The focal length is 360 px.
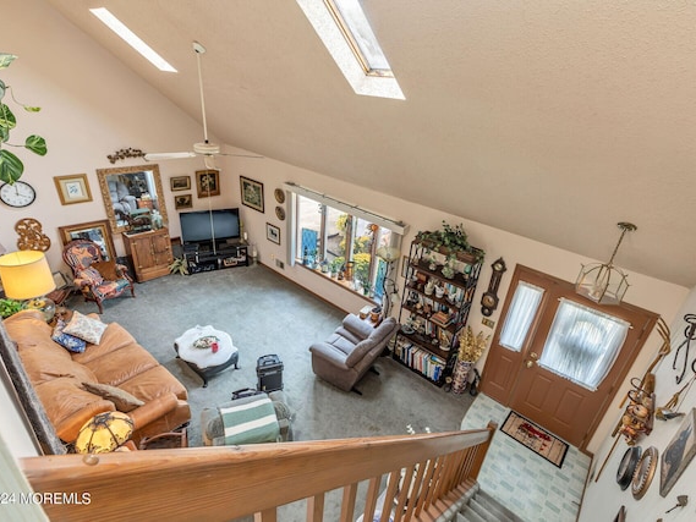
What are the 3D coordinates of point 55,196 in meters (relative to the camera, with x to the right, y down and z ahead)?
(-4.62, -1.03, 5.91)

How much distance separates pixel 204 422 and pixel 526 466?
3.52m

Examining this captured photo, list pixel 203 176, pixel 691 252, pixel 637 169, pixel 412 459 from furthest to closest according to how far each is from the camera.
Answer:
pixel 203 176, pixel 691 252, pixel 637 169, pixel 412 459

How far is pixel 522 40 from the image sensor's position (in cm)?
163

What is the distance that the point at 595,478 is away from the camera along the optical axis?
344 centimetres

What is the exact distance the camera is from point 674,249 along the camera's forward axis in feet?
8.79

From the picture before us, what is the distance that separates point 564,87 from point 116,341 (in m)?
5.26

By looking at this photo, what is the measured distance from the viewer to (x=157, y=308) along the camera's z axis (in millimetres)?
6151

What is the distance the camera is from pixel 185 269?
23.7ft

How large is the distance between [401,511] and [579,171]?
2.28 m

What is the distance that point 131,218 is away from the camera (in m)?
6.78

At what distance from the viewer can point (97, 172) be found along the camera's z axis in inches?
243

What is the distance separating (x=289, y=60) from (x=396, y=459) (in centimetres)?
286

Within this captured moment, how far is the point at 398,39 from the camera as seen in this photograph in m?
2.03

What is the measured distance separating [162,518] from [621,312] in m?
4.38

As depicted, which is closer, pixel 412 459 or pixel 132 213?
pixel 412 459

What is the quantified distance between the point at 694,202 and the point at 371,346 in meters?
3.37

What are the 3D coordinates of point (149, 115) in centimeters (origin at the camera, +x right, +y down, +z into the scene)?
(-340, -251, 635)

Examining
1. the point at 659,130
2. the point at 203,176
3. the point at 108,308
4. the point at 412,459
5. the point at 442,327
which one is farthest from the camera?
the point at 203,176

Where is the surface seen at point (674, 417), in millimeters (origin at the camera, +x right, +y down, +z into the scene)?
(2009, 963, 2118)

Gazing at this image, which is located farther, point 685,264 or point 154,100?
point 154,100

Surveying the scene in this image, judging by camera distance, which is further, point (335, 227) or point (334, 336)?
point (335, 227)

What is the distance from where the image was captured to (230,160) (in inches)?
295
